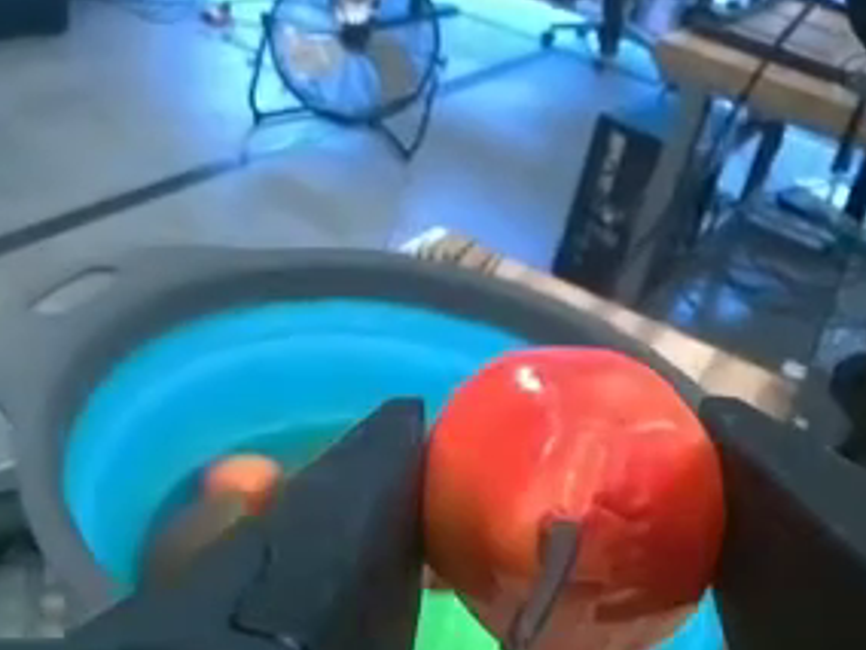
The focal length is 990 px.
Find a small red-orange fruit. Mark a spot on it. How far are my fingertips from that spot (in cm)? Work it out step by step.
Where the fingertips would meet: at (576, 442), depth ~ 11.0 cm
Small red-orange fruit: at (571, 486), depth ~ 8.5 cm
Forward = object depth - fingertip depth = 8.5 - 11.0 = -2.5 cm
Right of the fingertips ~ -0.3 cm
Down from the fingertips ~ 0.0 cm
Straight-line distance = sqrt(forward**2 + right**2 + down**2) = sqrt((-2.5)**2 + (-0.3)**2 + 0.0**2) = 2.5 cm
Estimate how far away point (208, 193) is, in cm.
266.1
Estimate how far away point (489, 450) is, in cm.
9.0
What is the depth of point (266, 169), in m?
2.876
